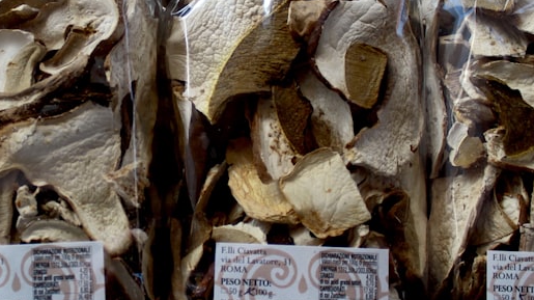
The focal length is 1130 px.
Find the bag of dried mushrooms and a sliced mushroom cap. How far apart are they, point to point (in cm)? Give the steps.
Bag of dried mushrooms: at (39, 173), depth ≈ 45.2 cm
Sliced mushroom cap: at (371, 70), depth ≈ 46.5 cm
Offset in the image plane ≈ 14.1 cm
Depth offset = 46.5 - 45.2 = 1.3 cm
Distance = √(offset in the image plane² + depth offset²) = √(14.1² + 1.3²) = 14.2 cm
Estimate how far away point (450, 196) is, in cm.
47.2
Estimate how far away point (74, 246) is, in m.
0.45
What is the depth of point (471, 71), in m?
0.47
